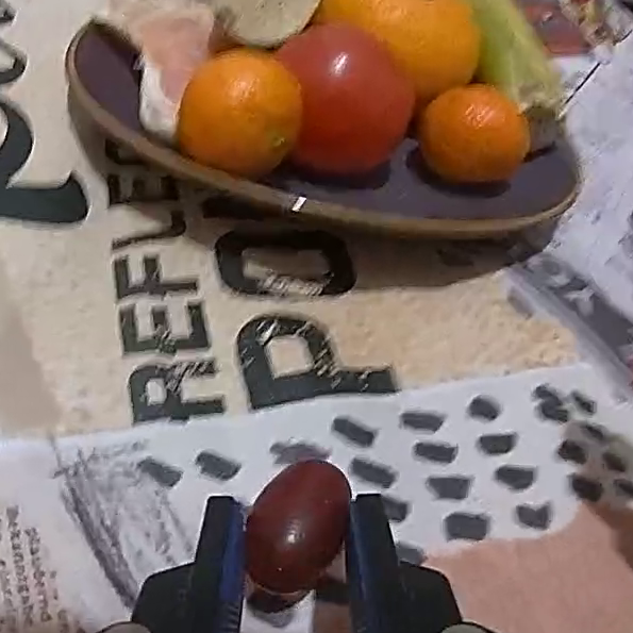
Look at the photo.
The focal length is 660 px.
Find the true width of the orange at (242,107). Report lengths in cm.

3.1

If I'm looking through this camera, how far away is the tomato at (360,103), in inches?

7.0

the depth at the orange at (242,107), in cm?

15.2

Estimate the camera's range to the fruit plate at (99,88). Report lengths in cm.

18.3

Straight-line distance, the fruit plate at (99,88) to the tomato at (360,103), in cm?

7.9

